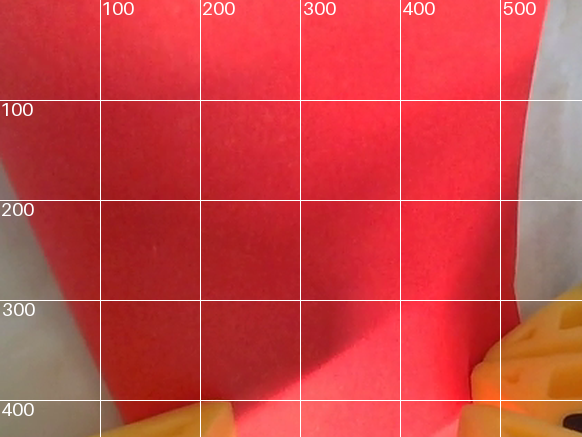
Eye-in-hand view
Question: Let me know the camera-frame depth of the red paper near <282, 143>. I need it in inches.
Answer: 3.7 in

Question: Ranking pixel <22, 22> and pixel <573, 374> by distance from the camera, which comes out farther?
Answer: Pixel <573, 374>

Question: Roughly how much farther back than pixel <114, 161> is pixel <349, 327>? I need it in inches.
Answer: 1.2 in

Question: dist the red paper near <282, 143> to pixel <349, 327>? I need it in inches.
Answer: 1.6 in

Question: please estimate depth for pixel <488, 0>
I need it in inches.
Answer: 4.6 in

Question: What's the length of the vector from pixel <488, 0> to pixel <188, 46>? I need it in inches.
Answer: 2.8 in

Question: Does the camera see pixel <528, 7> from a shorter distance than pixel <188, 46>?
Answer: Nope

